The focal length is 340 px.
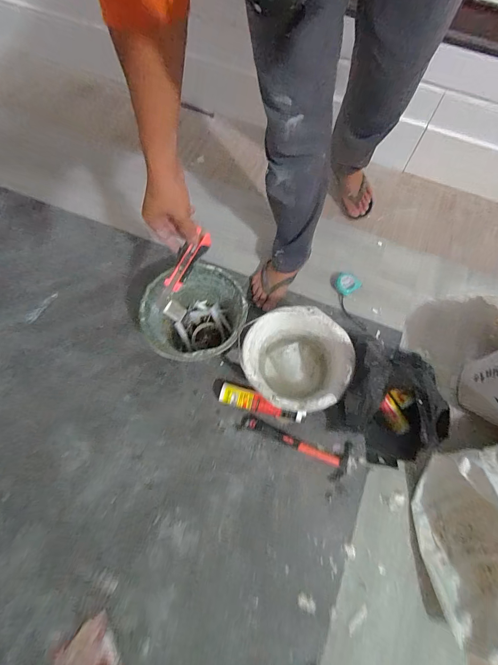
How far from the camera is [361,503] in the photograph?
2.679 feet

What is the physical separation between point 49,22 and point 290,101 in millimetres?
1344

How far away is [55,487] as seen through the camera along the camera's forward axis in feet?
2.753

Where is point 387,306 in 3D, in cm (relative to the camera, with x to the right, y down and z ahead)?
(42.9, -8.3, 99.7)

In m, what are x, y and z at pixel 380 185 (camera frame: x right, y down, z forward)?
(0.465, -0.521, 1.127)

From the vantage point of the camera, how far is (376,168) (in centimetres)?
112.6

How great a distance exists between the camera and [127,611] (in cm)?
75.3

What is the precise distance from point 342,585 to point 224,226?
40.74 inches

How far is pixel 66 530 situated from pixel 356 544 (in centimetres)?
66.1

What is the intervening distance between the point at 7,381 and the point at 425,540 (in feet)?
3.625

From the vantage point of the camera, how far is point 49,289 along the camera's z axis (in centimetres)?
101.3

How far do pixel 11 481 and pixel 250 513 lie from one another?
22.30 inches

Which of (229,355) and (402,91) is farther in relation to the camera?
(229,355)

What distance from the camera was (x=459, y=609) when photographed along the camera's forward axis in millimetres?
688

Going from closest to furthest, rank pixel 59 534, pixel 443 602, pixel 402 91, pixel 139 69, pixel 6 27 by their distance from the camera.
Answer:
pixel 139 69
pixel 402 91
pixel 443 602
pixel 59 534
pixel 6 27

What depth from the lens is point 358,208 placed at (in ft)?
3.509

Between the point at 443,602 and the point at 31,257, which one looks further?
the point at 31,257

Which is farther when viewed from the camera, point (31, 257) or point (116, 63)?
point (116, 63)

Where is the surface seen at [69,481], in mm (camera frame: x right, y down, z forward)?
(-420, 350, 842)

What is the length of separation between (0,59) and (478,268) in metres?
1.803

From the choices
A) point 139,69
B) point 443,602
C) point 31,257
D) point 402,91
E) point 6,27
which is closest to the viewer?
point 139,69

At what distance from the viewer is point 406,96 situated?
62.0cm

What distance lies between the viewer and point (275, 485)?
83.2 cm
